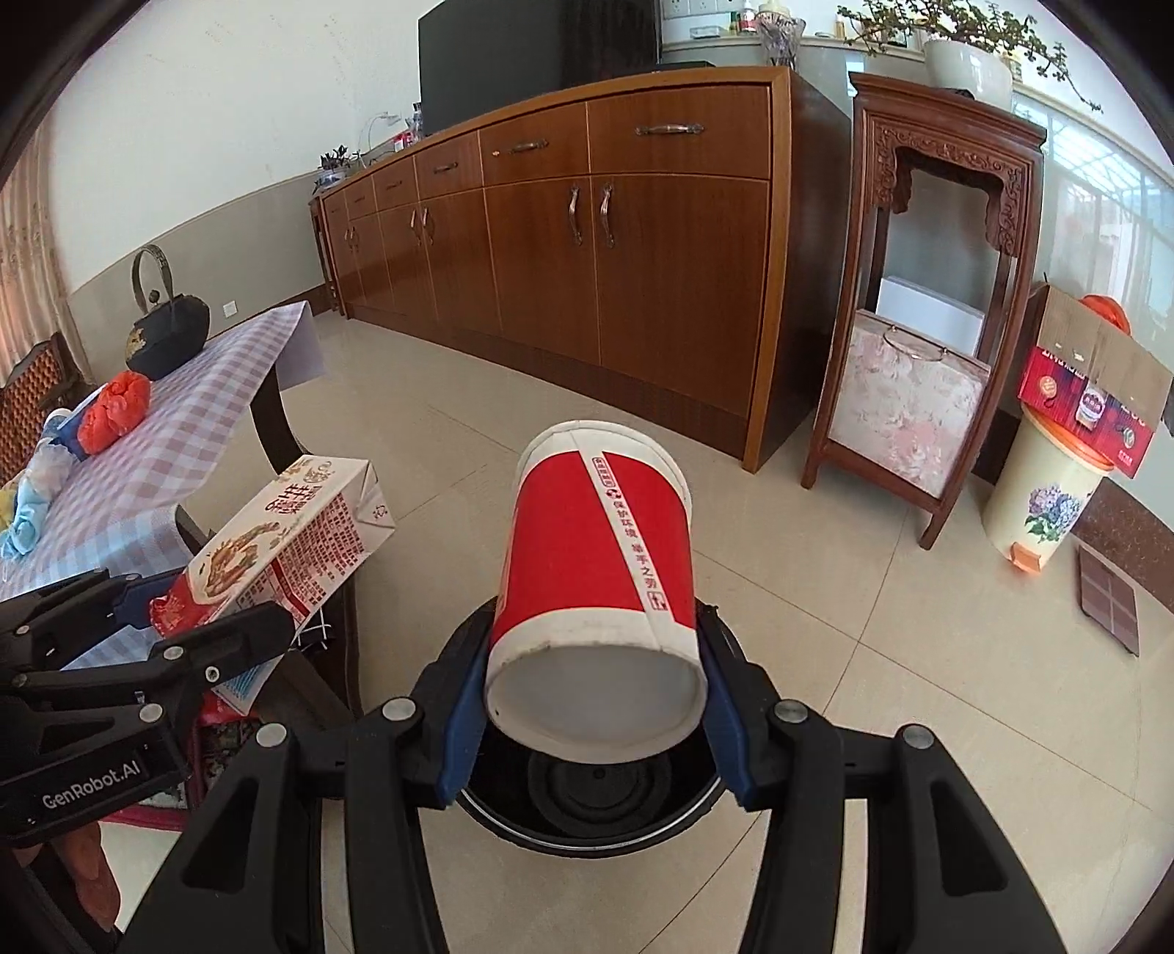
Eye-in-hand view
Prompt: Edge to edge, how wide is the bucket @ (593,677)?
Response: That'd be about 4.5 centimetres.

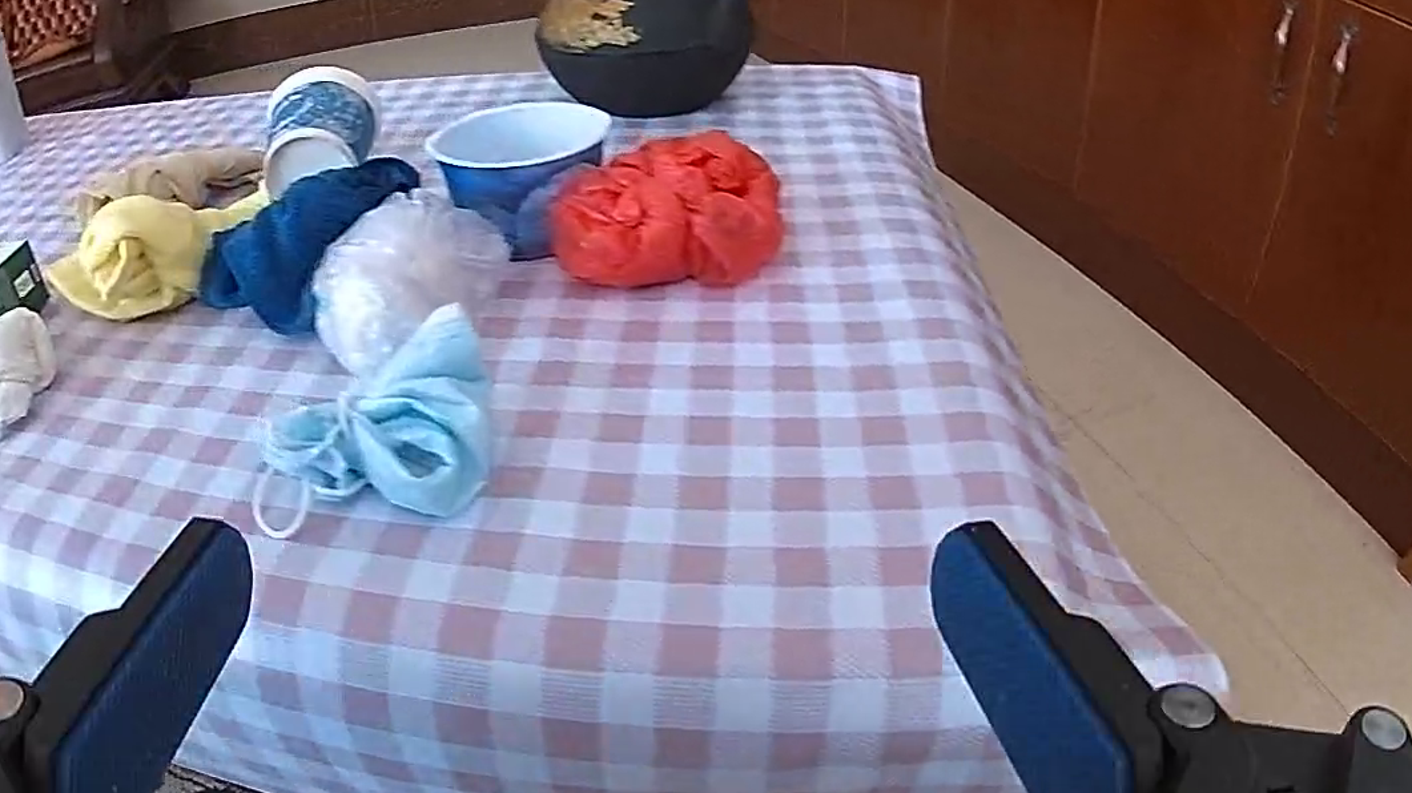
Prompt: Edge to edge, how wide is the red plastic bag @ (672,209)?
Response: That'd be about 5.9 centimetres.

